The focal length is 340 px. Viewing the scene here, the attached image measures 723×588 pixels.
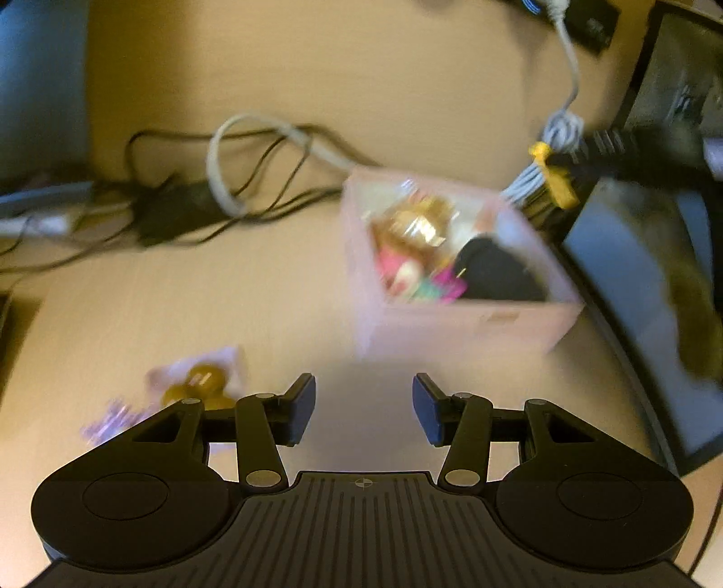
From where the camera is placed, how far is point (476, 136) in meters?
0.366

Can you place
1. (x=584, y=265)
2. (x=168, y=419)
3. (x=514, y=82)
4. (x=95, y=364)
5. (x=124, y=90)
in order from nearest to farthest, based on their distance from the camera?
(x=168, y=419), (x=95, y=364), (x=124, y=90), (x=514, y=82), (x=584, y=265)

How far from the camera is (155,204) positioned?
29.3cm

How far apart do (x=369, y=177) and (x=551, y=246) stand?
0.273 m

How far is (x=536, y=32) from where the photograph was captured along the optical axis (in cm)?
26.2

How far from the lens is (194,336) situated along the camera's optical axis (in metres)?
0.240

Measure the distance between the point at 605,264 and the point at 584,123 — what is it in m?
0.208

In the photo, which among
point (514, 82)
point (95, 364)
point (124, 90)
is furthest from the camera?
point (514, 82)

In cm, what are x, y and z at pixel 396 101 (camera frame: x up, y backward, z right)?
(21.5, -32.4, 3.8)

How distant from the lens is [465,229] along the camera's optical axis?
0.414 meters

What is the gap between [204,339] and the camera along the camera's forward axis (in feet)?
0.787

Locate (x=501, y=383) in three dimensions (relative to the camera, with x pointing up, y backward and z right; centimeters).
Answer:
(-7.4, -26.5, 11.9)

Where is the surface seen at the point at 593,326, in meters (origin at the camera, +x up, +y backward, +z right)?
(-0.037, -0.350, 0.291)

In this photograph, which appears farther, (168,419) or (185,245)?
(185,245)

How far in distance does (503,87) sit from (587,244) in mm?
220

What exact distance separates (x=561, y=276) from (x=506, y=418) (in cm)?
25.4

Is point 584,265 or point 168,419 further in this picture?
point 584,265

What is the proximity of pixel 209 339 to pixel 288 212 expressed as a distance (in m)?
0.184

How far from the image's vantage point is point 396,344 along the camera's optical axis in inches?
9.51

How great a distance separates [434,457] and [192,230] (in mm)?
308

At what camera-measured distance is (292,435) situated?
9.9 cm

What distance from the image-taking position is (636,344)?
28.2 centimetres

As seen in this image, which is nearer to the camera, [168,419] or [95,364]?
[168,419]
